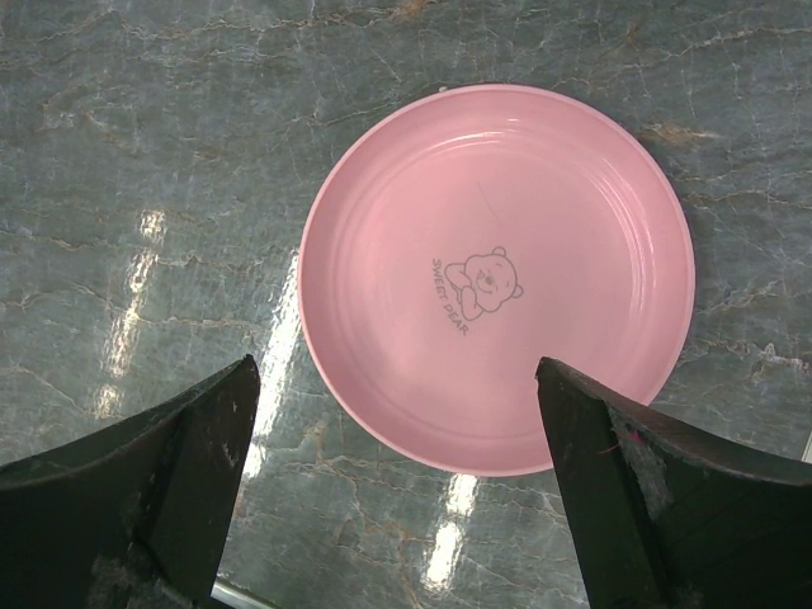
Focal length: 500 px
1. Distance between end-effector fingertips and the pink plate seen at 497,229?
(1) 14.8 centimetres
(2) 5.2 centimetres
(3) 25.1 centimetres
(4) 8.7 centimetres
(1)
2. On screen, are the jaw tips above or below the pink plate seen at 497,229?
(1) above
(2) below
(2)
